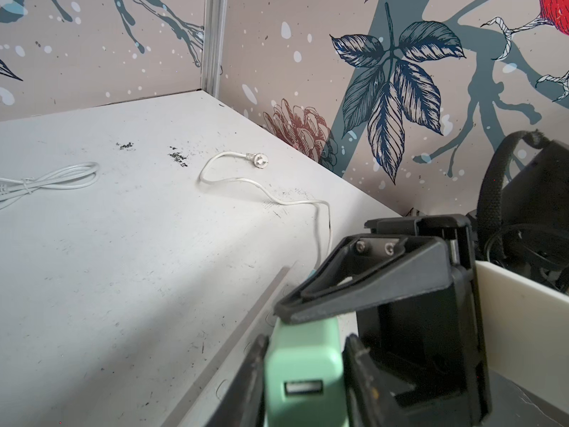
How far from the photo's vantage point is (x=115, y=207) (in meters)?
0.389

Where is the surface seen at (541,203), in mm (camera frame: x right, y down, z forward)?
(157, -6, 132)

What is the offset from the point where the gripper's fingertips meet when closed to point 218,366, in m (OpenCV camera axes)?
(-0.081, 0.113, 0.188)

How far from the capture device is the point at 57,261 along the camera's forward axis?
316 mm

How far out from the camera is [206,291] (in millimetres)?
338

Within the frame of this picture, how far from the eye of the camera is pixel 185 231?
0.394 m

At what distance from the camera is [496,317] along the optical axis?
108 mm

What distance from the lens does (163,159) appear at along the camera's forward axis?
1.621 ft

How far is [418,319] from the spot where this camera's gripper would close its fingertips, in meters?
0.075

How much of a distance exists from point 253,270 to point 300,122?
18.63 inches

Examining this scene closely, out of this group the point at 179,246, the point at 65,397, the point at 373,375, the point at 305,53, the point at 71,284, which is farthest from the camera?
the point at 305,53

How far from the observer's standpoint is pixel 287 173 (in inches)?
23.12

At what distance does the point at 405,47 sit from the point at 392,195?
338 millimetres

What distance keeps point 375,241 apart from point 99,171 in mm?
472

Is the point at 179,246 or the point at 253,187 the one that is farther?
the point at 253,187

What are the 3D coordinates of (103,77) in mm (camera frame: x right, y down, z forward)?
(-397, -282, 564)

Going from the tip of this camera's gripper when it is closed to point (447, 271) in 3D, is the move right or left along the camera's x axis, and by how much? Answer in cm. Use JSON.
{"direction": "right", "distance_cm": 6.7}

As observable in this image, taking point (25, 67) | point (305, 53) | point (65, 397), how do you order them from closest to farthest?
point (65, 397) → point (25, 67) → point (305, 53)

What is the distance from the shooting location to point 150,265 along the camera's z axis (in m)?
0.342

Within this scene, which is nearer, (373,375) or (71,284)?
(373,375)

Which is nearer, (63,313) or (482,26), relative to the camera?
(63,313)

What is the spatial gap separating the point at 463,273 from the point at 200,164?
1.630ft

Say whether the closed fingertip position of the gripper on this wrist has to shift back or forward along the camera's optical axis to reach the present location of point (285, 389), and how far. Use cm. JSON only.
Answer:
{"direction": "back", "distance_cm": 1.9}

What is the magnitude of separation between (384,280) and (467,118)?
571mm

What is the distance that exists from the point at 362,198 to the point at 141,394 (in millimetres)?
535

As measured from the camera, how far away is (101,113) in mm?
536

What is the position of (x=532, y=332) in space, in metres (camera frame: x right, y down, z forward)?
(0.103, 0.046, 0.092)
